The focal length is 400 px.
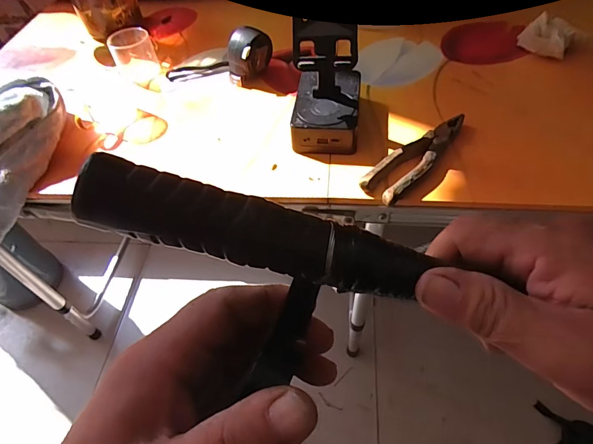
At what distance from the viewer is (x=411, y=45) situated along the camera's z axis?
1.973ft

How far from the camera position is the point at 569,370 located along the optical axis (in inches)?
5.49

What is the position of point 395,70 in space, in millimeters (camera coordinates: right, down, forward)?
(141, -215, 561)

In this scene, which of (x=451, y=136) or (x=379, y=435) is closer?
(x=451, y=136)

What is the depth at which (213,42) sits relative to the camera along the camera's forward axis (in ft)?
2.166

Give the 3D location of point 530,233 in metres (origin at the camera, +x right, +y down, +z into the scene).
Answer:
(0.097, 0.005, 0.164)

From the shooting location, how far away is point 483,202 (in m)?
0.403

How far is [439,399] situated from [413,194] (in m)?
0.550

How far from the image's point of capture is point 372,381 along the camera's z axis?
0.817 metres

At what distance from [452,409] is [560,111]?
1.861ft

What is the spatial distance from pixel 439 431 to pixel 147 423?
0.749 meters

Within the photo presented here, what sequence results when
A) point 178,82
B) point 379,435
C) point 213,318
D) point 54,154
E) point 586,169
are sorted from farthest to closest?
point 379,435 → point 178,82 → point 54,154 → point 586,169 → point 213,318

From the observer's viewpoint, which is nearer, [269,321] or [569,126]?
[269,321]

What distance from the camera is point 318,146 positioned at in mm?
455

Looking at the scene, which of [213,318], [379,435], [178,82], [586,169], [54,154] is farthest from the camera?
[379,435]

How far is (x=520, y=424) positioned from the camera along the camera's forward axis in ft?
2.379

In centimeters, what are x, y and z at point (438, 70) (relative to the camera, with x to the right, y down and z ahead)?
(20.0, -21.4, 55.7)

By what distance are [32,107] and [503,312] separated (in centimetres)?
53.1

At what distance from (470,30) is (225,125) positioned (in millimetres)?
417

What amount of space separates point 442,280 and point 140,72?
589mm

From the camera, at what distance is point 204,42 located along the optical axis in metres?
0.659

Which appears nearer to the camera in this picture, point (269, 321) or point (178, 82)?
point (269, 321)

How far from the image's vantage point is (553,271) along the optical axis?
0.155 metres
